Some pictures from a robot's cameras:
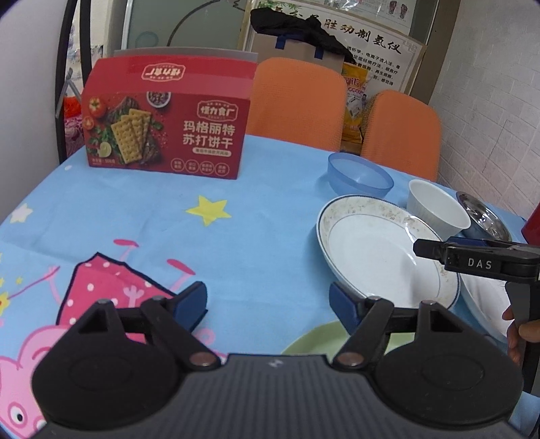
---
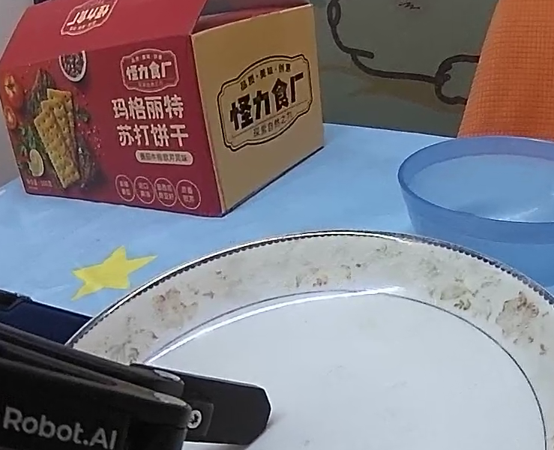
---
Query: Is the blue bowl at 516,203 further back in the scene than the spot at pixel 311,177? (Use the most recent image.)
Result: No.
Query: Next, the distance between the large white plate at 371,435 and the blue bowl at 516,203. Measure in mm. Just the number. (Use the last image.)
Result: 164
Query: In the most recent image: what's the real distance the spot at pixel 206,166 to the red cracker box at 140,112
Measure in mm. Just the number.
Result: 57
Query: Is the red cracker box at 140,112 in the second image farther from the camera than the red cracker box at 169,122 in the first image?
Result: Yes.
